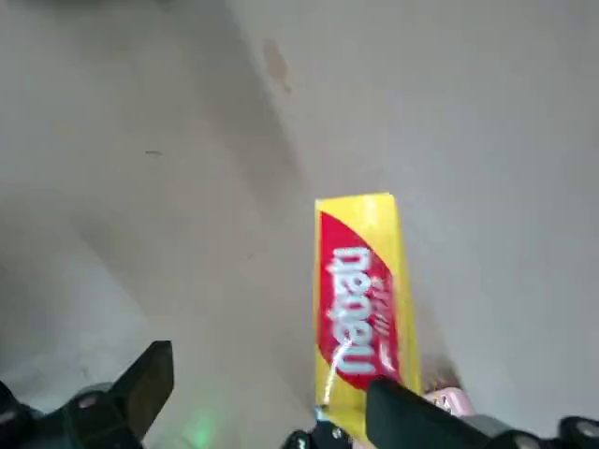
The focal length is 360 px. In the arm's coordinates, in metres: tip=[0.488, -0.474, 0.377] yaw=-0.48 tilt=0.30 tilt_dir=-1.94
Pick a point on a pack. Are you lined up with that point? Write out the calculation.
Pack: pixel (360, 299)
Where the gripper would land: (289, 152)
Error right in the picture ≈ 0.033 m
Error up in the picture ≈ 0.018 m (measured in the arm's xy plane; from this camera angle, the point appears below the landing spot)
Picture right, in the arm's axes = (cos(yaw), sin(yaw)) = (cos(-0.48), sin(-0.48)) = (0.887, -0.462)
Picture up, in the arm's axes = (-sin(yaw), cos(yaw)) = (0.462, 0.887)
Move = error right × picture right + error up × picture up = 0.033 × (0.887, -0.462) + 0.018 × (0.462, 0.887) = (0.038, 0.001) m
Goal = tip + move = (0.488, -0.474) + (0.038, 0.001) = (0.526, -0.473) m
Length of the move = √(0.038² + 0.001²) = 0.038 m
Lined up (within 0.02 m)? 0.038 ≥ 0.02, so no
